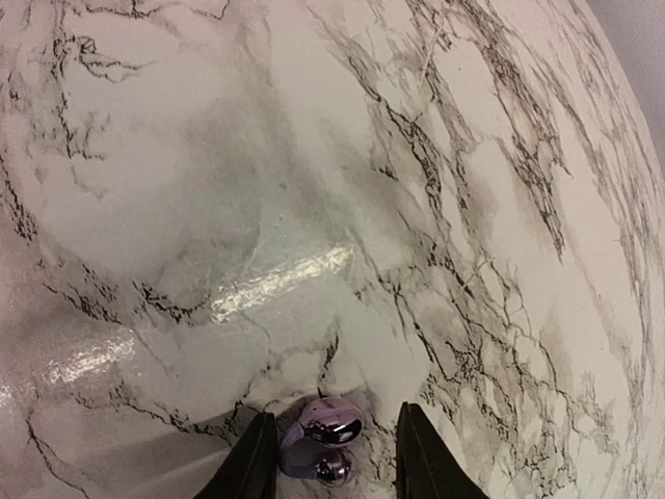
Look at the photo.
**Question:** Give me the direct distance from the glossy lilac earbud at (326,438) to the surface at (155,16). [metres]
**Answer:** Around 0.145 metres.

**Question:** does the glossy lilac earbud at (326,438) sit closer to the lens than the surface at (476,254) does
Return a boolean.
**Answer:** true

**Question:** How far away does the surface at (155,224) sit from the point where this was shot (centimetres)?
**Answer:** Its depth is about 9.3 centimetres.

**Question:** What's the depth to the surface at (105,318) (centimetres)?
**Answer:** Roughly 8.4 centimetres from the viewpoint.

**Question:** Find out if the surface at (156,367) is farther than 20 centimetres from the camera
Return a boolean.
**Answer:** false

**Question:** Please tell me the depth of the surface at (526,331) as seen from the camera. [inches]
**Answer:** Somewhere near 5.7 inches.

